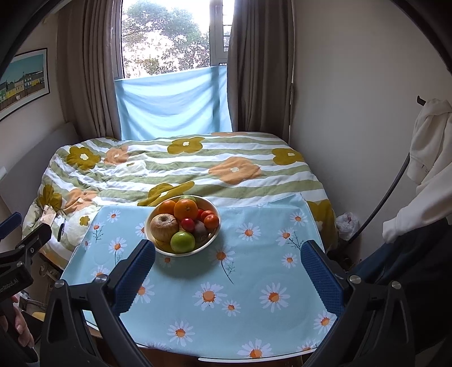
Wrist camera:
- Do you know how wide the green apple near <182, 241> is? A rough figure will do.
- 5 cm
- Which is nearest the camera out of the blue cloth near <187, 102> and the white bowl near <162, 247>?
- the white bowl
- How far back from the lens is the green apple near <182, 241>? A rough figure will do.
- 36 cm
